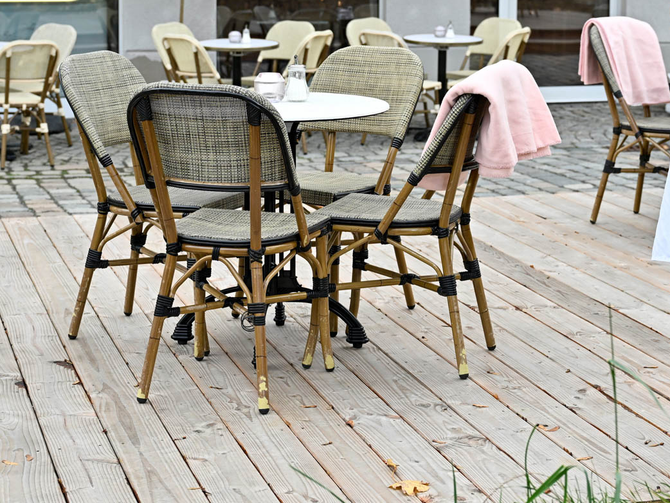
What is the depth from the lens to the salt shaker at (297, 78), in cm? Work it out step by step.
Edges: (298, 60), (294, 101)
True size across the line of sight ~ 14.3 cm
Size in the image = sqrt((298 - 294)**2 + (101 - 60)**2) = 41 px
Focal length ~ 1340 px
Distance from the camera = focal length * true size / size in the image = 1340 * 14.3 / 41 = 467.4 cm
